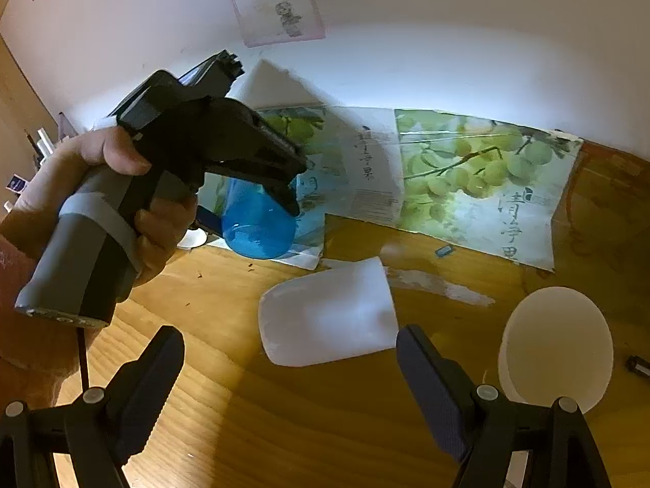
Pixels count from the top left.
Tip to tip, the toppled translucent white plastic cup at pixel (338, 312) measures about 8.8 cm.
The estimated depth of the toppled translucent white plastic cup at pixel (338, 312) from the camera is 19.3 cm.
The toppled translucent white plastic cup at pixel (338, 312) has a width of 6.1 cm.
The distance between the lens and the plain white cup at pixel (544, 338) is 11.5 cm.
